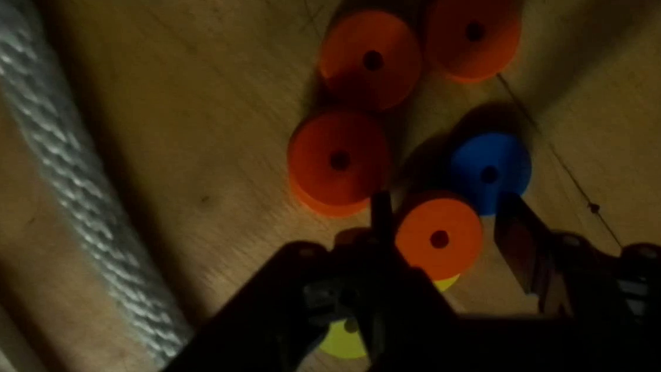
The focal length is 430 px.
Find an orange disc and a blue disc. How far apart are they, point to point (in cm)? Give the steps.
Orange disc: pixel (370, 56), depth ~ 15.4 cm
Blue disc: pixel (490, 162), depth ~ 17.0 cm
Offset in the image plane ~ 6.1 cm
Depth offset = 17.0 - 15.4 = 1.6 cm
Total distance = sqrt(offset in the image plane**2 + depth offset**2) = sqrt(6.1**2 + 1.6**2) = 6.3 cm
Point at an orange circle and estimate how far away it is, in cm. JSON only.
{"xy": [438, 238], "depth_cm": 16.6}
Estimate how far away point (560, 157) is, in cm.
18.6
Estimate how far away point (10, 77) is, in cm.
13.3
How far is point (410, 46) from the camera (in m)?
0.153
